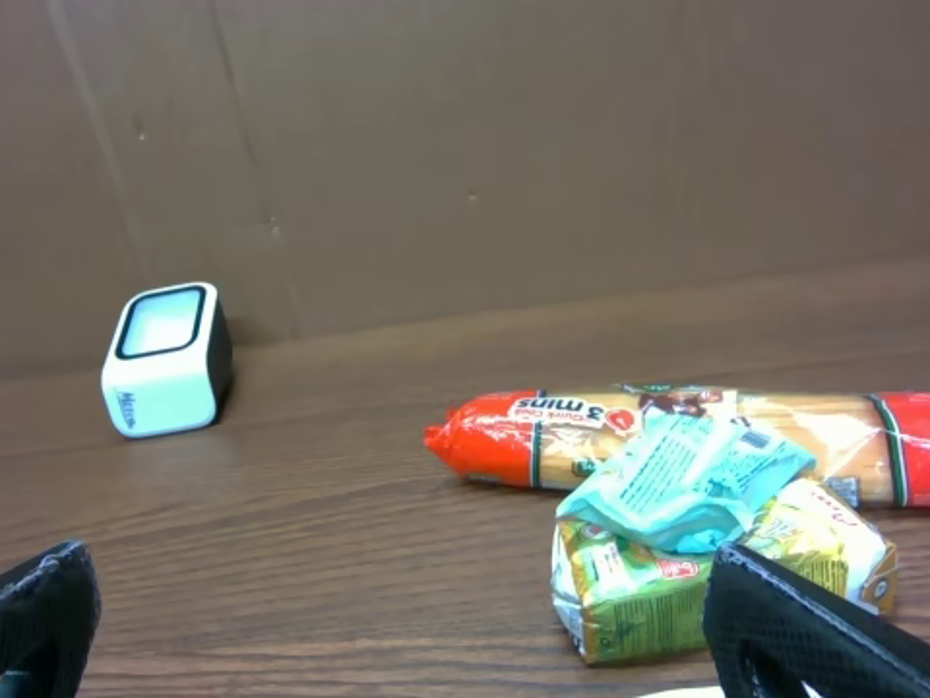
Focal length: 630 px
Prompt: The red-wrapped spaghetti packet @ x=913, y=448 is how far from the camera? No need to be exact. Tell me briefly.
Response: 303mm from the camera.

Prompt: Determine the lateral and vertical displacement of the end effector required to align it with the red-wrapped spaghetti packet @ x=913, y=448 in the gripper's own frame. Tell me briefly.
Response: It's 250mm right and 100mm down in the gripper's frame.

